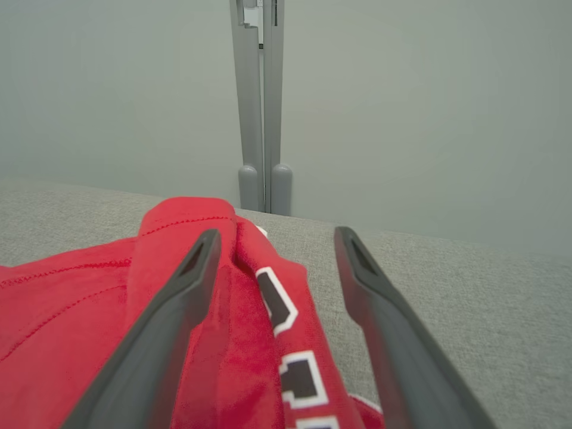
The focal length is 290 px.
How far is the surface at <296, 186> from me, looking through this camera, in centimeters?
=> That's 57.9 cm.
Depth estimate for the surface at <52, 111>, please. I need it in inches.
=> 21.5 in.
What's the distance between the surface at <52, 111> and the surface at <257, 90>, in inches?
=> They're about 16.8 in apart.
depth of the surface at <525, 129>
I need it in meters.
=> That's 0.441 m.
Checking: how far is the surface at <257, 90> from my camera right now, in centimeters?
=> 47.2 cm.
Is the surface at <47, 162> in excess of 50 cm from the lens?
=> yep
